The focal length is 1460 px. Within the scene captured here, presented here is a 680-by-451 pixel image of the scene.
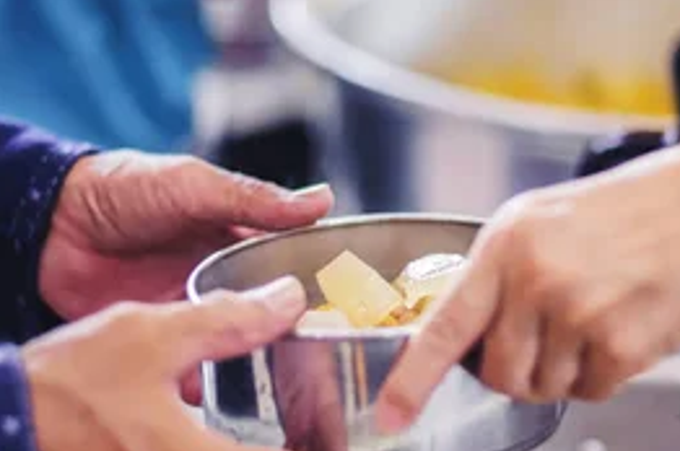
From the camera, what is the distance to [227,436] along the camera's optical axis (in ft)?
1.93

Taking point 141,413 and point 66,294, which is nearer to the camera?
point 141,413

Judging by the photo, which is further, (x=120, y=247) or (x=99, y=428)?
(x=120, y=247)

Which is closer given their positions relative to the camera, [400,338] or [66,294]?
[400,338]

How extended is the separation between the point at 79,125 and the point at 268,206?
25.7 inches

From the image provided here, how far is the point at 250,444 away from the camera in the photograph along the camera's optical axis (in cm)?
59

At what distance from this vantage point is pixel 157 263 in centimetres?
83

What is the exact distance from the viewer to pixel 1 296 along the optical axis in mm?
851

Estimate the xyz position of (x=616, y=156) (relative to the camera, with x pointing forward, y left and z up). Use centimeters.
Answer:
(84, -16, 4)

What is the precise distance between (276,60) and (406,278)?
149 cm

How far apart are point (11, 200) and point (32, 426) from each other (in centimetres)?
31

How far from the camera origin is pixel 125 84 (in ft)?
4.65

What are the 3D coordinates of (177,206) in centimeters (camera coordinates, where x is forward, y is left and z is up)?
(79, 9, 1)

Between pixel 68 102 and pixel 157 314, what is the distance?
0.85 meters

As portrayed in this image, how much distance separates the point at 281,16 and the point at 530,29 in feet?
1.57

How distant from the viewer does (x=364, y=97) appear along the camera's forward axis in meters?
1.17

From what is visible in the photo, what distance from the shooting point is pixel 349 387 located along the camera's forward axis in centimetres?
57

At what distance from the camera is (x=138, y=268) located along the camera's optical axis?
83 cm

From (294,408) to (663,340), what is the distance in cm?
15

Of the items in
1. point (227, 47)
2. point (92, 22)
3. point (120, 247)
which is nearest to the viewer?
point (120, 247)

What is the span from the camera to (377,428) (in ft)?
1.90

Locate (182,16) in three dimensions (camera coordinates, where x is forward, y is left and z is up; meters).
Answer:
(1.43, 0.15, 0.20)

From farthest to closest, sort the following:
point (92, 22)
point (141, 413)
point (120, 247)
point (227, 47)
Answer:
point (227, 47) > point (92, 22) > point (120, 247) > point (141, 413)
